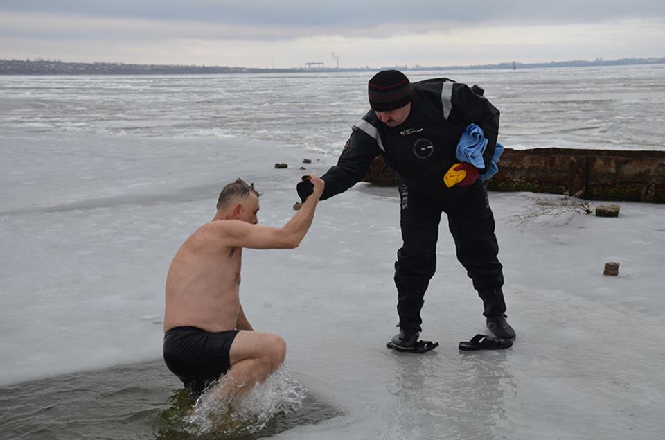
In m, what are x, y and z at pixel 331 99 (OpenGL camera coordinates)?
(-0.05, 5.71, -34.25)

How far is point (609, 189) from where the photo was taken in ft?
26.8

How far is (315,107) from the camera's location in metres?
28.1

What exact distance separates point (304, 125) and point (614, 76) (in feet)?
189

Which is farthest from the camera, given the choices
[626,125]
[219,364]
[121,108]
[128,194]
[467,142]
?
[121,108]

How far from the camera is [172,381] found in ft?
12.5

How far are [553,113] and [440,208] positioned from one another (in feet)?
63.6

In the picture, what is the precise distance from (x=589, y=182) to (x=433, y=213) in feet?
15.6

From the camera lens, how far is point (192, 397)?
140 inches

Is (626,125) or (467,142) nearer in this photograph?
(467,142)

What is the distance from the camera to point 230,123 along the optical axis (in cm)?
2016

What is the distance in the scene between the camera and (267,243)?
129 inches

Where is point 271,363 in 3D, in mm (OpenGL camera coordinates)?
(-277, -654, -3301)

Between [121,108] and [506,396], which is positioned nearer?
[506,396]

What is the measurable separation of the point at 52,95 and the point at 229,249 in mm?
40387

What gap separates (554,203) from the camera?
25.7 ft

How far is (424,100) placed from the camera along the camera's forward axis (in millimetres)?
3920

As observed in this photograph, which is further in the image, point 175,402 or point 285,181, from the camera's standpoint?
point 285,181

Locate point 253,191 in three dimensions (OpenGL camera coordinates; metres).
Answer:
(-0.38, 0.14, -3.51)

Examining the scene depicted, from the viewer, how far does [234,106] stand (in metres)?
29.5

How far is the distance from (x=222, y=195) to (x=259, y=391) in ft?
3.10

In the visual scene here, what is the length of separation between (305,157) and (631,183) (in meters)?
5.72

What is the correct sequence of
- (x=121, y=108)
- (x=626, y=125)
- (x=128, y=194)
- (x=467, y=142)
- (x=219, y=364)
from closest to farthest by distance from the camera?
(x=219, y=364) < (x=467, y=142) < (x=128, y=194) < (x=626, y=125) < (x=121, y=108)
